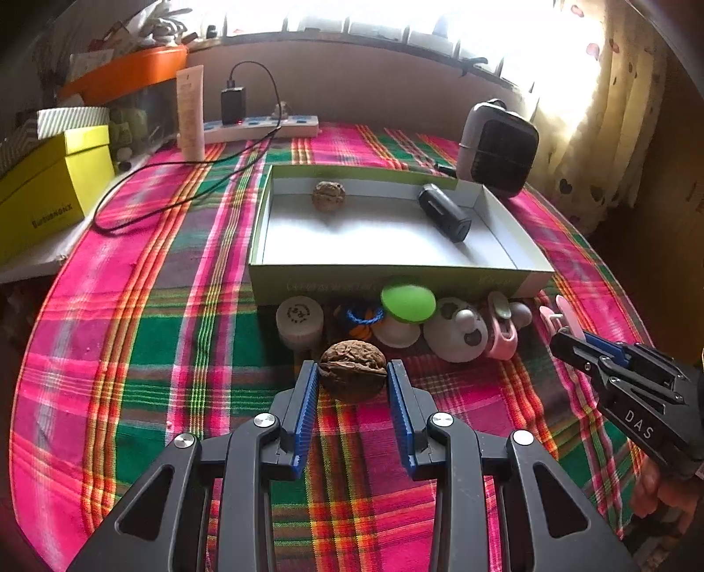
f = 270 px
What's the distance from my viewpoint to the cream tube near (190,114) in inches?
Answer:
9.9 inches
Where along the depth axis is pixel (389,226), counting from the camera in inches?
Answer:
9.6 inches
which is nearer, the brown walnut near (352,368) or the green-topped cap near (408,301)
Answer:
The brown walnut
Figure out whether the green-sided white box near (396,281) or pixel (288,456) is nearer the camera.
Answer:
Pixel (288,456)
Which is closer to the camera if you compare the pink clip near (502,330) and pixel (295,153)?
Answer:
The pink clip near (502,330)
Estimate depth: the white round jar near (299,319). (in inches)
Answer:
5.8 inches
